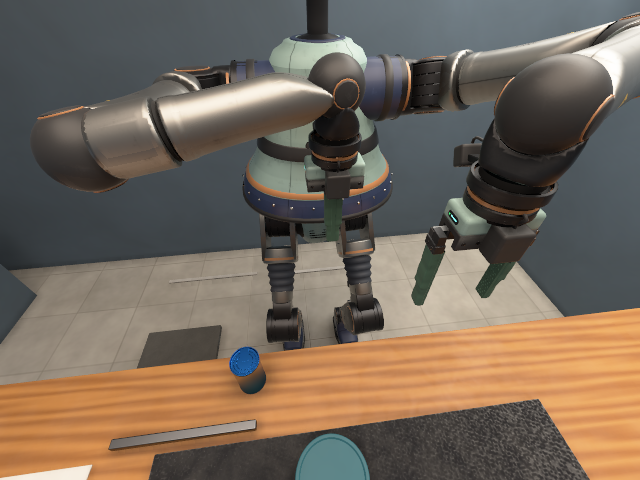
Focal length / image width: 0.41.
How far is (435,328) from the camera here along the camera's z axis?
54.20 inches

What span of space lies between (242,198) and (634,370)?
1.512 m

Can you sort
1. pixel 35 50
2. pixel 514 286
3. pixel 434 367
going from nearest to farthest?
1. pixel 434 367
2. pixel 35 50
3. pixel 514 286

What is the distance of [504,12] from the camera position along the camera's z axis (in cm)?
110.5

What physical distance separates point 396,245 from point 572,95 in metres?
1.673

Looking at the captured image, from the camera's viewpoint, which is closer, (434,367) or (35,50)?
(434,367)

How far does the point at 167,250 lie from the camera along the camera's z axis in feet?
5.660

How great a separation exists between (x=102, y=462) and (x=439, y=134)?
5.343ft

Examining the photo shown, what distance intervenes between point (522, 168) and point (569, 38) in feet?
1.015

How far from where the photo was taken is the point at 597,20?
3.813 feet

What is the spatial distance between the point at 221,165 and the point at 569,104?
140.9 cm

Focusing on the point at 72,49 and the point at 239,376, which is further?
the point at 72,49

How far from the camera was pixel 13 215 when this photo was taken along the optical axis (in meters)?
1.441

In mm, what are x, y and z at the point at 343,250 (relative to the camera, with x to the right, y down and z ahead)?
(77, 34, 911)

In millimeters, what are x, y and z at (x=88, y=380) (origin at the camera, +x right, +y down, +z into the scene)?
(-418, 254, 501)

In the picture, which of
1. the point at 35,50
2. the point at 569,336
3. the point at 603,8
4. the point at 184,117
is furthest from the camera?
the point at 603,8

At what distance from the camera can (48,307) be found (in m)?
1.487

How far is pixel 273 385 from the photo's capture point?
1.616 feet

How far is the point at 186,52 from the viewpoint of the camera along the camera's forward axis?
1068mm

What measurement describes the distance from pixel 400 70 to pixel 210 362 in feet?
2.129

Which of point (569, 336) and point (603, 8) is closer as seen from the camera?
point (569, 336)

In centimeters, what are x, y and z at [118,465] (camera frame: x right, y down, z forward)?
(-29.9, 33.5, 41.2)

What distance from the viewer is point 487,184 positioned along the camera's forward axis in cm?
23.7
